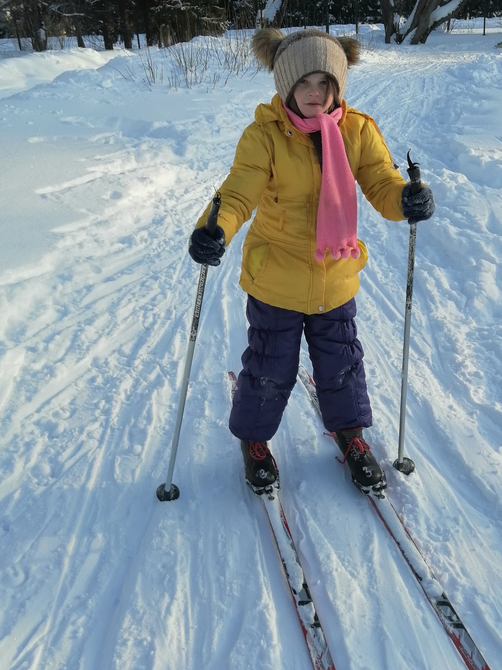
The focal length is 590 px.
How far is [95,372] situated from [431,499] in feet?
6.15

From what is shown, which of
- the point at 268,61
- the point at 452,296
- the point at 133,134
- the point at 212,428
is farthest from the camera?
the point at 133,134

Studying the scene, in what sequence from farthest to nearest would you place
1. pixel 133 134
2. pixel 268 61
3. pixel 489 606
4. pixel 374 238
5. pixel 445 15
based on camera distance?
pixel 445 15 → pixel 133 134 → pixel 374 238 → pixel 268 61 → pixel 489 606

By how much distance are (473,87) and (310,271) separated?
842 cm

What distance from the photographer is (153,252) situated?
15.3ft

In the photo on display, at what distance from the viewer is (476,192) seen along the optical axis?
514 cm

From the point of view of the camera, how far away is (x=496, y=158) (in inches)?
226

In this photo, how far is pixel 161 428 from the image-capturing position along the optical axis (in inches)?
114

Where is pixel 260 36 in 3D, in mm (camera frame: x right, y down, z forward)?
(40, -1239, 2378)

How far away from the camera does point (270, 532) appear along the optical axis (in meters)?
2.31

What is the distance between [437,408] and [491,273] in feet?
4.94

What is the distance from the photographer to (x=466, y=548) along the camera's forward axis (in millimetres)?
2158

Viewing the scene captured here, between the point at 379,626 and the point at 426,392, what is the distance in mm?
1334

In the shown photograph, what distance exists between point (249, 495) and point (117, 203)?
350 centimetres

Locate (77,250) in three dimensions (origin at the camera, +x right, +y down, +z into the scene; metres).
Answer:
(-1.30, -0.64, 4.51)

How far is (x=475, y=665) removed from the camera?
5.84 feet

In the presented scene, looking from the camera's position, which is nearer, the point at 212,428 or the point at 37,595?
the point at 37,595

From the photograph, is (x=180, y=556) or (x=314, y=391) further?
(x=314, y=391)

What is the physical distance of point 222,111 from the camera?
27.6ft

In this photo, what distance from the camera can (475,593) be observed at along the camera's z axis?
78.4 inches

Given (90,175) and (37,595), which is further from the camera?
(90,175)

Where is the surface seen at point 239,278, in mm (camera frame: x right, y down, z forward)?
(-51, -277, 2857)

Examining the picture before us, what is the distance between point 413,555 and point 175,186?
4.65m
